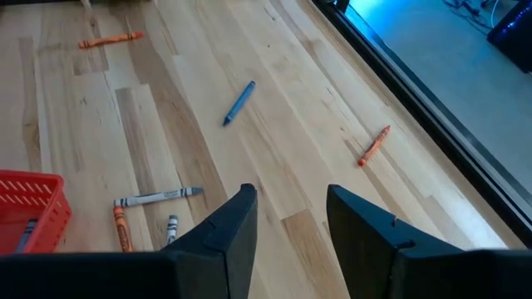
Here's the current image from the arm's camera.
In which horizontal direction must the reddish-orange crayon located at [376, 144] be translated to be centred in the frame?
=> left
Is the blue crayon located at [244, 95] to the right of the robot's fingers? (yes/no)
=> no
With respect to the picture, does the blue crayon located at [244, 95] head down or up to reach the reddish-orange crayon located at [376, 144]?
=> down
